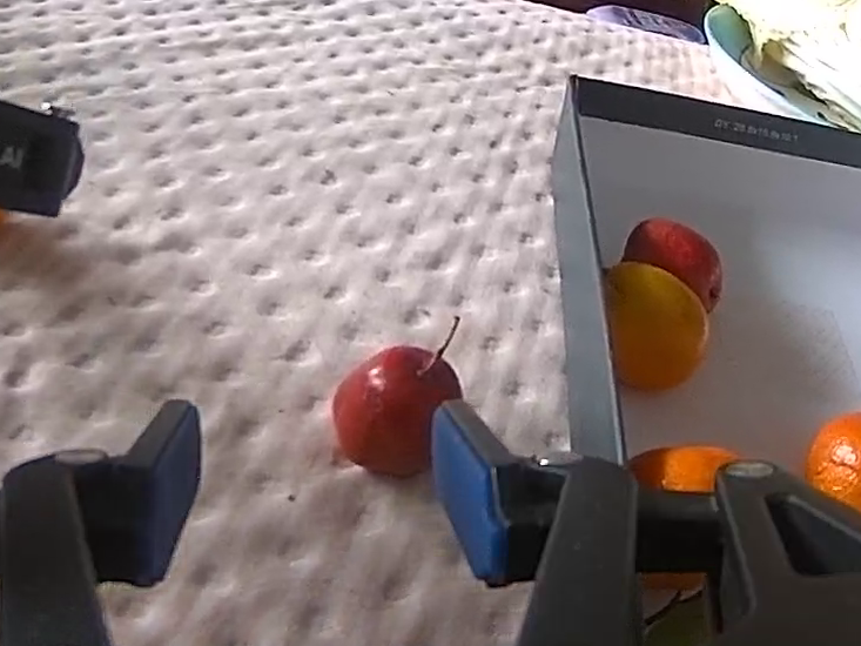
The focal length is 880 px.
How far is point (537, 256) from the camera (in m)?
0.30
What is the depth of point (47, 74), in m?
0.38
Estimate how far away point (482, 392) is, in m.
0.24
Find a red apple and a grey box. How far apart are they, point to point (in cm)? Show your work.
Red apple: pixel (396, 410), depth ~ 20.1 cm
Grey box: pixel (591, 295), depth ~ 22.1 cm
Difference across the image ~ 5.9 cm
Depth difference = 22.1 - 20.1 = 2.0 cm
Straight-line distance = sqrt(difference across the image**2 + depth difference**2) = sqrt(5.9**2 + 2.0**2) = 6.2 cm
